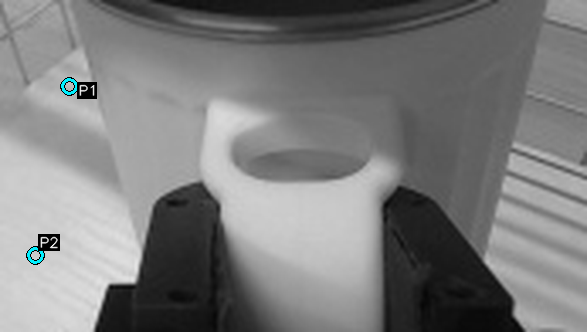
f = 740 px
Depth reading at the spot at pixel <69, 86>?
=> 10.3 inches
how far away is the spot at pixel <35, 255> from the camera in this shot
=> 8.2 inches
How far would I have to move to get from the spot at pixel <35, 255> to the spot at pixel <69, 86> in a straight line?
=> 3.0 inches
